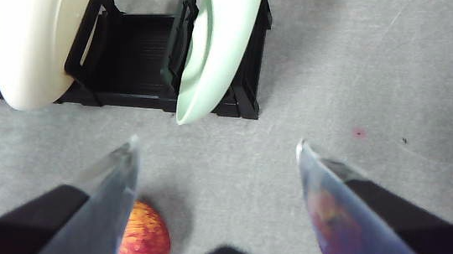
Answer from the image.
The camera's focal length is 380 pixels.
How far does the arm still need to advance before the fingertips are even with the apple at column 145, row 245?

The apple at column 145, row 245 is 10.5cm ahead.

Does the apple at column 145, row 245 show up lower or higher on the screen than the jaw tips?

In the photo, the apple at column 145, row 245 appears lower than the jaw tips.

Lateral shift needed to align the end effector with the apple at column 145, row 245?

5.6cm left to line up with the apple at column 145, row 245.

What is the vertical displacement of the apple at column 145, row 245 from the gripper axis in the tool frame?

Target offset 14.9cm down.

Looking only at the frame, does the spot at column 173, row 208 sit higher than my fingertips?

No.

